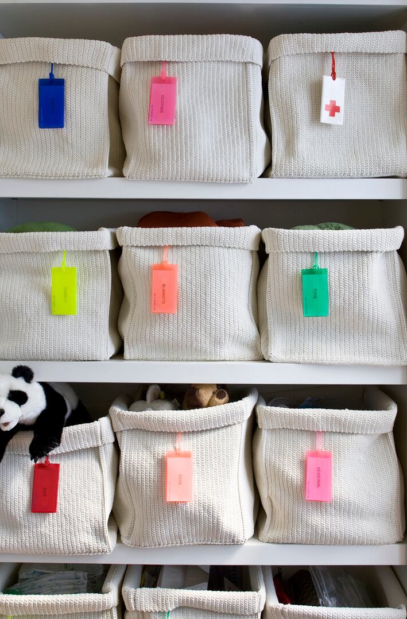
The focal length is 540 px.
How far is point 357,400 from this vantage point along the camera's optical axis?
5.60 feet

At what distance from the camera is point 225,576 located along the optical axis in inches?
62.0

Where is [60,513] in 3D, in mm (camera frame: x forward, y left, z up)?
(1335, 358, -511)

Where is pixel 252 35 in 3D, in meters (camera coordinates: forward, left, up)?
(1.58, -0.14, 0.80)

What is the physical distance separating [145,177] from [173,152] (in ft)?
0.31

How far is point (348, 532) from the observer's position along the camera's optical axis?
1355 millimetres

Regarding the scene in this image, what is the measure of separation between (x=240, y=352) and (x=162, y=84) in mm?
691

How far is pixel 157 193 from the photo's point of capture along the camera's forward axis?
4.47 ft

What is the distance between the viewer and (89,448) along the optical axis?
136 cm

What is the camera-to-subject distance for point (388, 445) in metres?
1.38

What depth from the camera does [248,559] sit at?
4.49 feet

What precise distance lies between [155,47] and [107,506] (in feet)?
3.77

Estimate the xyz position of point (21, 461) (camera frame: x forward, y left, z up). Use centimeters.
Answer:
(134, 46, -38)

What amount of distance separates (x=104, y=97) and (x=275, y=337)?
0.74 metres

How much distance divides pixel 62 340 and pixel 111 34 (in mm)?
897

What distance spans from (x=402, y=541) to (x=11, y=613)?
1025 millimetres

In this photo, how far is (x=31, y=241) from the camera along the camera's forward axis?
135cm

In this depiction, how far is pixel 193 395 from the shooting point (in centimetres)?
141
